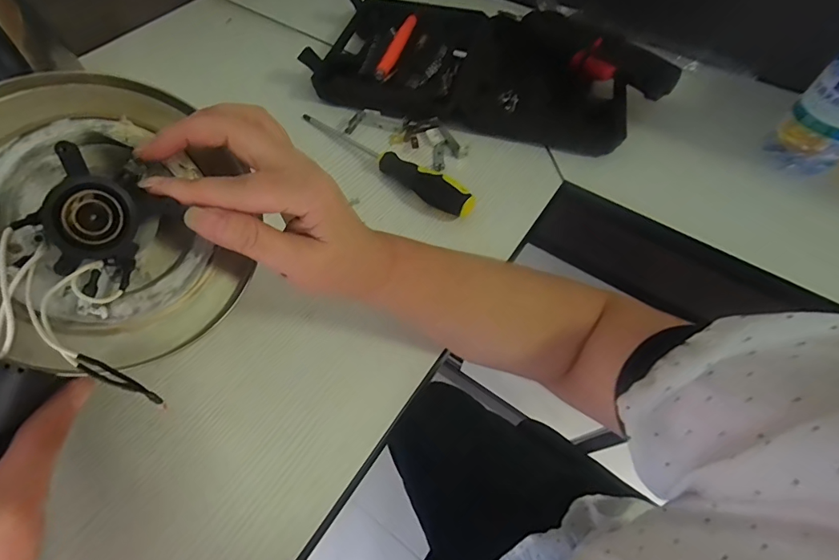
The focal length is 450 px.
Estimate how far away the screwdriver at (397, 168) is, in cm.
45.2
